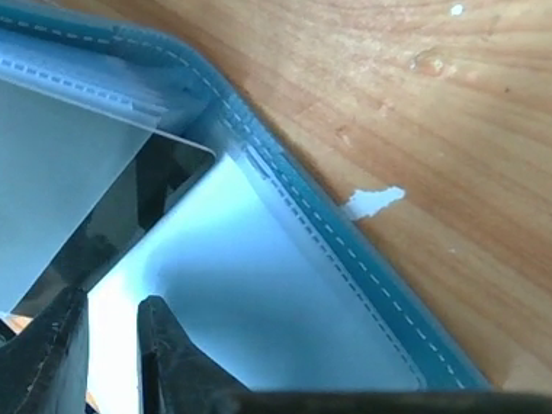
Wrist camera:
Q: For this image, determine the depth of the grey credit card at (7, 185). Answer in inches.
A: 4.6 inches.
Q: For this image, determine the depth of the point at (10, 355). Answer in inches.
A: 3.6 inches.
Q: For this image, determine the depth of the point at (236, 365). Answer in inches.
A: 5.6 inches.
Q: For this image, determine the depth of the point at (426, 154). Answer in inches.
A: 4.3 inches.
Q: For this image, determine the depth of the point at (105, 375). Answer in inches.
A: 7.0 inches.
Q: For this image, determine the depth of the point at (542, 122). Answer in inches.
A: 3.9 inches.
